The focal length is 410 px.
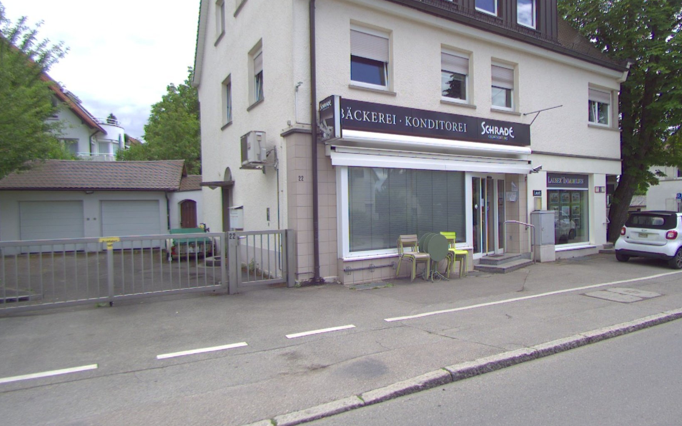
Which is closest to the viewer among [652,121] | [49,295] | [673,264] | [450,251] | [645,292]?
[645,292]

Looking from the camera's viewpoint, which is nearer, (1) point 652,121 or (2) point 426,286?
(2) point 426,286

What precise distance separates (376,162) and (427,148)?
182 centimetres

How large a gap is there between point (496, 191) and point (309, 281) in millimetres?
7031

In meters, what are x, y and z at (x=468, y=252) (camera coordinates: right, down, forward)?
(3.39, 0.99, 10.74)

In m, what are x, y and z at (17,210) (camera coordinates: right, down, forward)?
(-12.58, -0.11, 16.73)

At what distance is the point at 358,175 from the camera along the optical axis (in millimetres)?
9127

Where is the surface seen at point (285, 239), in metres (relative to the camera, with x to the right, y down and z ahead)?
(-1.14, 0.53, 8.49)

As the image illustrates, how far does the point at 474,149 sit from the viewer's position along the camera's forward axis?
11152mm

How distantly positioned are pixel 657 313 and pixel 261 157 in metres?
7.87

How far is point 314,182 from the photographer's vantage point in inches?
347

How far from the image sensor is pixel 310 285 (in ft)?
27.3

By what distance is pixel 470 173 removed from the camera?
1098cm

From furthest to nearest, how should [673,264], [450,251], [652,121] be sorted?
[652,121] > [673,264] > [450,251]

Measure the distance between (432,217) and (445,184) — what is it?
3.23 ft

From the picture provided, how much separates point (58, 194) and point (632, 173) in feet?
78.2

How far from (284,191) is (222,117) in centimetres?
613

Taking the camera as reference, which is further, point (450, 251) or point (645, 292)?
point (450, 251)

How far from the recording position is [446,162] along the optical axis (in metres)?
10.3

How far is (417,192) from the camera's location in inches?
395

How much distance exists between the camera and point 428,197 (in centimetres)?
1019

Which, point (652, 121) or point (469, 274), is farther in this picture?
point (652, 121)

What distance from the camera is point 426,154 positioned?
1002 centimetres
